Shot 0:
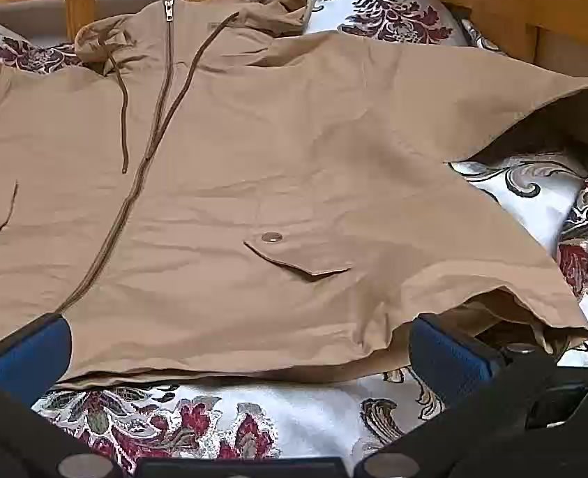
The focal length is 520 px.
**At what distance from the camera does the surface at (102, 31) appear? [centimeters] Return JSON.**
{"value_cm": 68.0}

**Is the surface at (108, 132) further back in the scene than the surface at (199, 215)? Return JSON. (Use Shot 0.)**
{"value": true}

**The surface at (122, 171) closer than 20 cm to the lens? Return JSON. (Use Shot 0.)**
{"value": false}

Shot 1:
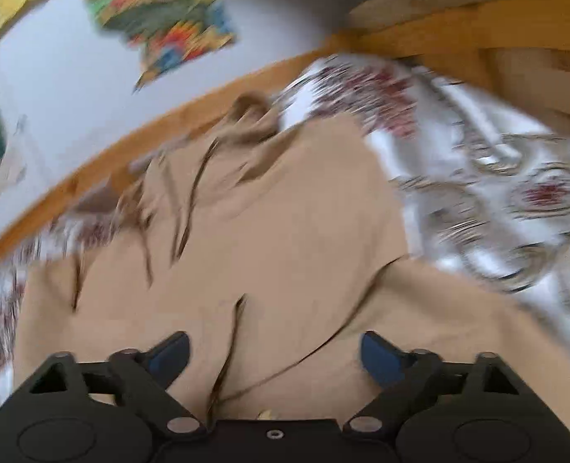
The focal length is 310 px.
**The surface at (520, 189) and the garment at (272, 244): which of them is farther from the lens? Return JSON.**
{"value": "garment at (272, 244)"}

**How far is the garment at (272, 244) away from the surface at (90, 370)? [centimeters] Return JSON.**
{"value_cm": 23.7}

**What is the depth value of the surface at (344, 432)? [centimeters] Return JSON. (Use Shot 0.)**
{"value_cm": 22.7}

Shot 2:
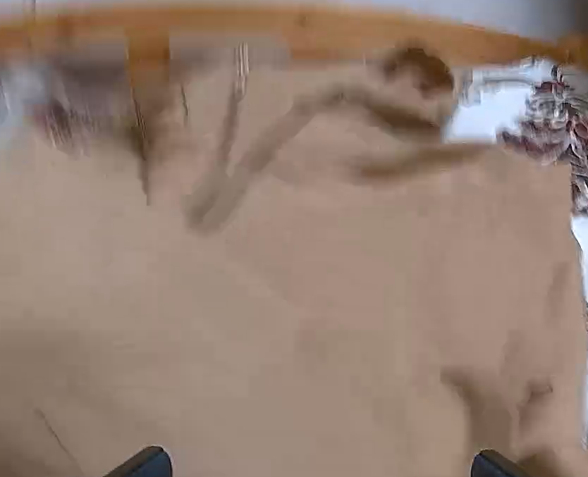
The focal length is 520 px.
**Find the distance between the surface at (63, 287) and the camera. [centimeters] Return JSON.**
{"value_cm": 32.8}

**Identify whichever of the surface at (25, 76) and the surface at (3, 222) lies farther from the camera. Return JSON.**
{"value": "surface at (25, 76)"}

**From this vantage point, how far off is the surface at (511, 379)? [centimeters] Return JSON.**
{"value_cm": 22.2}

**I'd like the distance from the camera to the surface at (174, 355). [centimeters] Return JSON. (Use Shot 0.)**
{"value_cm": 25.4}

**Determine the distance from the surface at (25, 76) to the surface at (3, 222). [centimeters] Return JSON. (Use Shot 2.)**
{"value_cm": 30.5}

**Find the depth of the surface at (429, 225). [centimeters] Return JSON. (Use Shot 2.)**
{"value_cm": 34.5}

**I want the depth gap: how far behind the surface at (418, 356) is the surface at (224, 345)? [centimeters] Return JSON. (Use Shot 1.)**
{"value_cm": 14.5}

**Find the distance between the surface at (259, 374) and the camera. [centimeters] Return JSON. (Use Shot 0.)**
{"value_cm": 23.6}

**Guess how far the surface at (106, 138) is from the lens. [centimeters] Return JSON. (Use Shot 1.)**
{"value_cm": 60.5}

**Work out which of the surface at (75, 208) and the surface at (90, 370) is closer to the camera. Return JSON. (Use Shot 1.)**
{"value": "surface at (90, 370)"}

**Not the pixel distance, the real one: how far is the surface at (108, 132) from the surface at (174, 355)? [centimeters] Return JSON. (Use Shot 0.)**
{"value_cm": 36.3}

